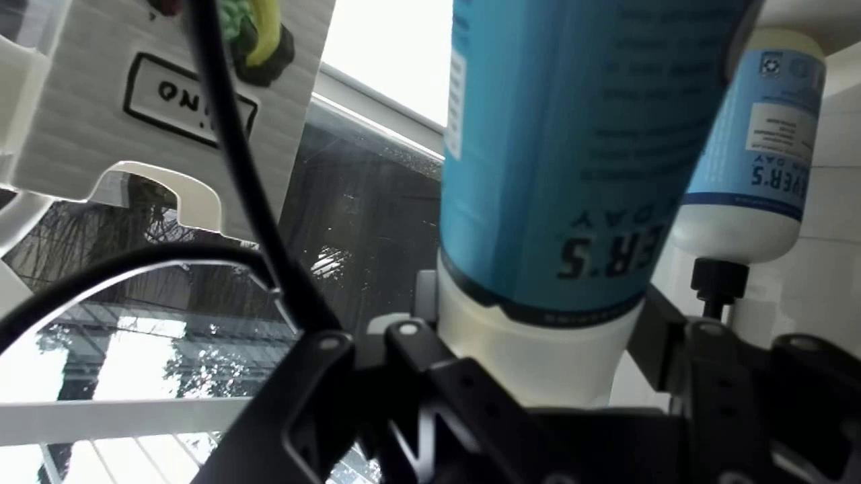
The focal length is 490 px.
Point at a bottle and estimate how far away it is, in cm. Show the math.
Position in the image: (736, 227)
Endpoints: (705, 301), (813, 40)
Size in pixels = √((813 − 705)² + (301 − 40)²) = 282 px
Physical size ≈ 14.9 cm
Depth = focal length × physical size / size in pixels = 490 × 14.9 / 282 = 25.9 cm
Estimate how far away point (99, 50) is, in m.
0.206
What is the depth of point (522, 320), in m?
0.118
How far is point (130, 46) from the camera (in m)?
0.213
